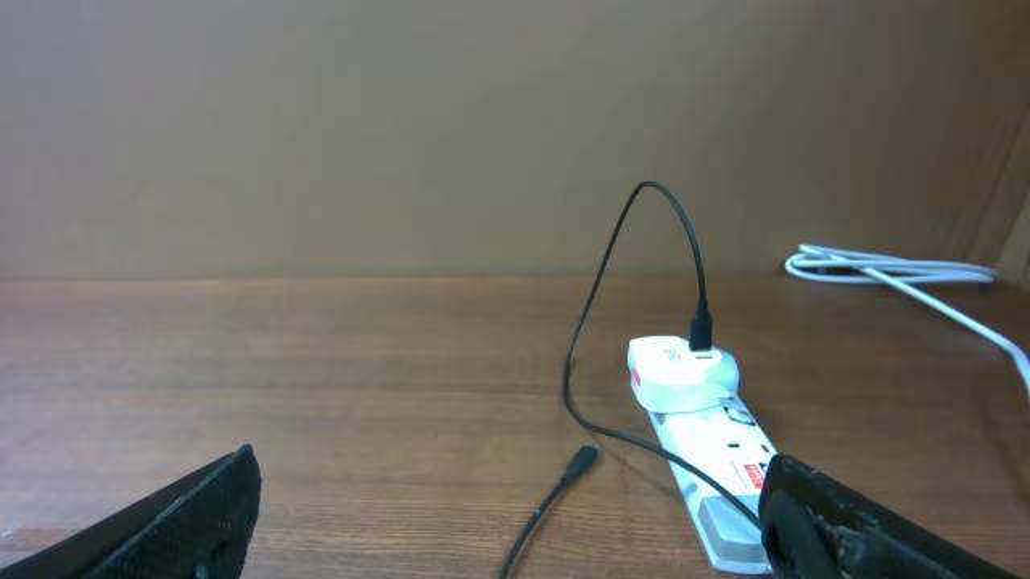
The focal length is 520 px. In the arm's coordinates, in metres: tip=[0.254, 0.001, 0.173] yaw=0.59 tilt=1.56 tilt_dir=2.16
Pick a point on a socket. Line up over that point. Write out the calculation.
Socket: at (718, 473)
Going straight down, the gripper lands: below the image
Error right in the image ~ 0.117 m
Error up in the image ~ 0.158 m
Image right, in the arm's axes = (cos(yaw), sin(yaw)) = (cos(0.59), sin(0.59)) = (0.831, 0.556)
Image up, in the arm's axes = (-sin(yaw), cos(yaw)) = (-0.556, 0.831)
Move = error right * image right + error up * image up = 0.117 * (0.831, 0.556) + 0.158 * (-0.556, 0.831) = (0.009, 0.196) m
Goal = tip + move = (0.254, 0.001) + (0.009, 0.196) = (0.263, 0.197) m
Distance to move = sqrt(0.009**2 + 0.196**2) = 0.196 m
Lined up already (within 0.02 m)? 0.196 >= 0.02, so no
